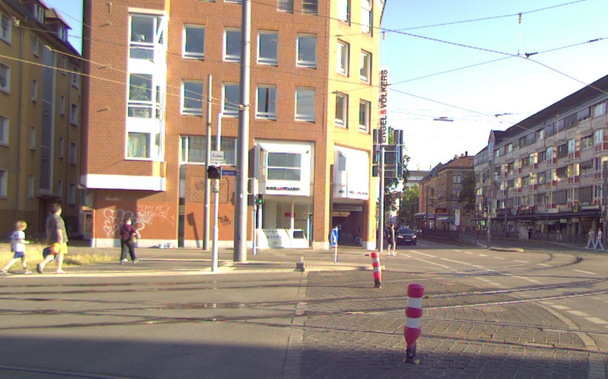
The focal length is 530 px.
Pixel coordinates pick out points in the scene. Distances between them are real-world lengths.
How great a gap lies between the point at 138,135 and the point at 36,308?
25.1 metres

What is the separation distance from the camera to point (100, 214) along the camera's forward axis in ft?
108

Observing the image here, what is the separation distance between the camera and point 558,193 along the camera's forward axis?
66789 millimetres

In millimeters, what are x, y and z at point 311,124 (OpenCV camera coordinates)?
(578, -3867, 33692)

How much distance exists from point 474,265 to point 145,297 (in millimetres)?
12165

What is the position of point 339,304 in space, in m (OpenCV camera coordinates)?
(0.63, 1.94, 9.25)

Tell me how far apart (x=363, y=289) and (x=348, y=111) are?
989 inches

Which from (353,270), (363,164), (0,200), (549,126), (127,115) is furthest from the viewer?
(549,126)

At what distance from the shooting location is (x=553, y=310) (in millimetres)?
8549

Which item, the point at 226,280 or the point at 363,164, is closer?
the point at 226,280

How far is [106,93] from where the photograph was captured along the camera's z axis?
3235cm

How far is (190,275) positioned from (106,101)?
2137 cm

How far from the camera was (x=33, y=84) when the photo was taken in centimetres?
4216

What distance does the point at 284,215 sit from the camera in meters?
42.8

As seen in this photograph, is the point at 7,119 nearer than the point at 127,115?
No

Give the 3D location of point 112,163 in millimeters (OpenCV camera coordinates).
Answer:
(-10675, -1381, 32263)

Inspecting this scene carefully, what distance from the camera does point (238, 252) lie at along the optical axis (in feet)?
69.4

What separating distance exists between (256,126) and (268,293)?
23.8 meters

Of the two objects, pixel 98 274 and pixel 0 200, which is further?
pixel 0 200

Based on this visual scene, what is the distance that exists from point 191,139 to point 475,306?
3000 cm

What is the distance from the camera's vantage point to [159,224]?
33.0 metres

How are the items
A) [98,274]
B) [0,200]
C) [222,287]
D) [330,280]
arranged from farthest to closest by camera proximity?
[0,200]
[98,274]
[330,280]
[222,287]

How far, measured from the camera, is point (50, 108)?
148ft
